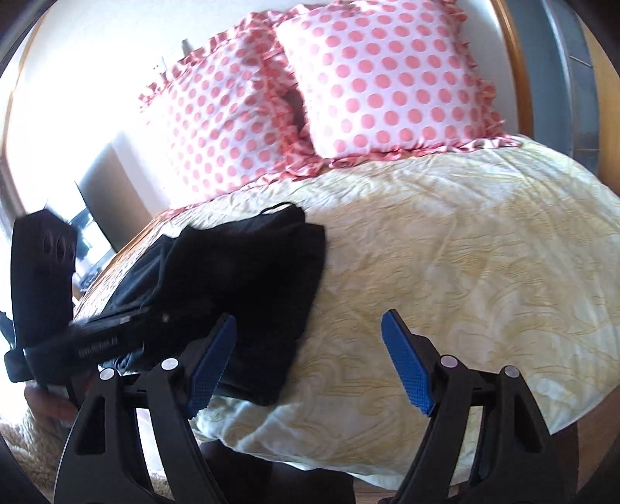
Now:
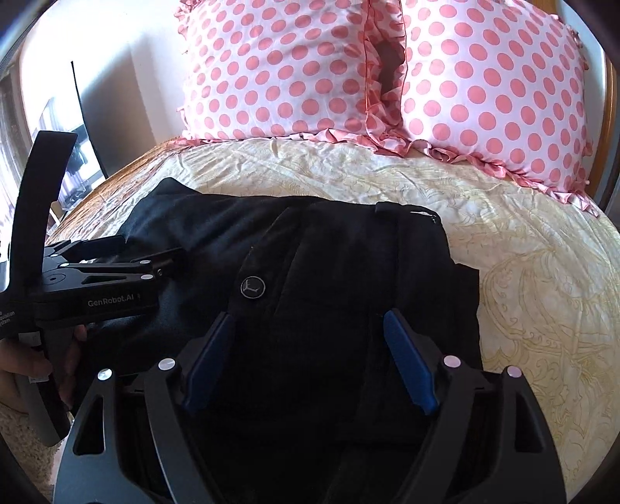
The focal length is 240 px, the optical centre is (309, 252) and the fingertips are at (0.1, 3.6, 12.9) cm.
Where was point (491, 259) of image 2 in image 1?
[355, 219]
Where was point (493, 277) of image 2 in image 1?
[352, 229]
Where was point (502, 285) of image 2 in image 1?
[359, 232]
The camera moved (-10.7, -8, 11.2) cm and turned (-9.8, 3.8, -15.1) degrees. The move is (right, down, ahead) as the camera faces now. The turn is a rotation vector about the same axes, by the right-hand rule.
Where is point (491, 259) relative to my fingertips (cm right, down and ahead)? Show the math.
Same point in image 1: (355, 219)
Lens distortion: too large to triangulate
Depth by eye ≈ 16.6 cm
Right of the camera ≈ 15.9 cm
Down from the camera ≈ 0.6 cm
Offset = (right, down, depth) − fingertips = (15.9, 0.6, 16.6) − (0.1, 3.6, 12.9) = (15.8, -3.0, 3.7) cm
Between the fingers? no
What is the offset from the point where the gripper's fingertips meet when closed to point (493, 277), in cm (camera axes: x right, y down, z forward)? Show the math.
Same point in image 1: (352, 229)
Lens distortion: too large to triangulate
Depth by eye ≈ 15.2 cm
Right of the camera ≈ 15.0 cm
Down from the camera ≈ 2.0 cm
Offset = (right, down, depth) − fingertips = (15.0, 2.0, 15.2) − (0.1, 3.6, 12.9) = (14.9, -1.6, 2.3) cm
Between the fingers? no
